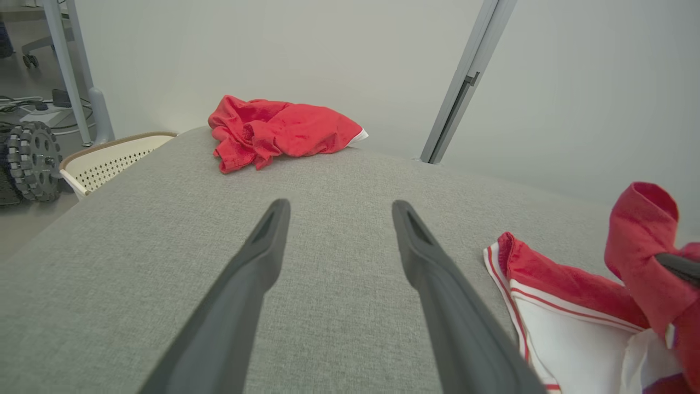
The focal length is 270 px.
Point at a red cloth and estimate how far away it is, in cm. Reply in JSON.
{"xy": [266, 129], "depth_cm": 35.4}
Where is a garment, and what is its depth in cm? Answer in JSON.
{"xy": [594, 351], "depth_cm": 22.8}
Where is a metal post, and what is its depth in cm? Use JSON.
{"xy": [59, 44], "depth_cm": 75.1}
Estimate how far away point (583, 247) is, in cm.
35.2
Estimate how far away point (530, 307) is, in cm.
24.9
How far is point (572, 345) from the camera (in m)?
0.229
